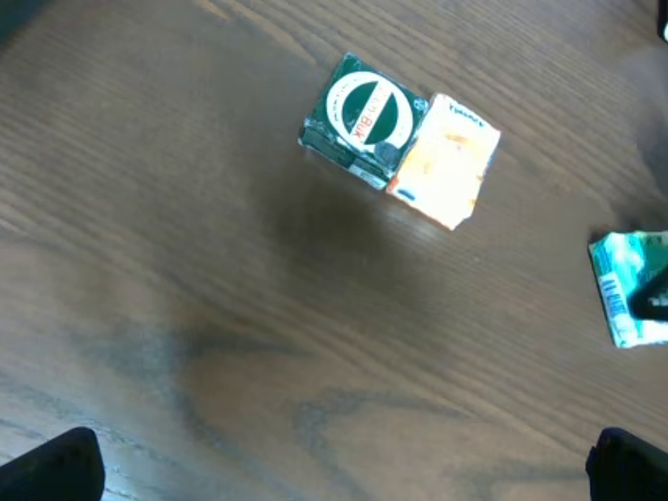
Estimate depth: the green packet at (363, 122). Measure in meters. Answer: 0.306 m
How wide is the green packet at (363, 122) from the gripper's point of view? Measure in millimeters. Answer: 62 mm
